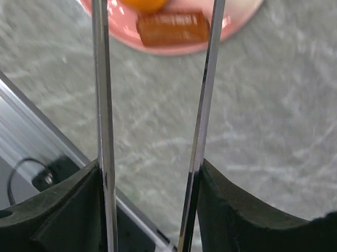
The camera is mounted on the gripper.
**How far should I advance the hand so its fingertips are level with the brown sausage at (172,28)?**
7 inches

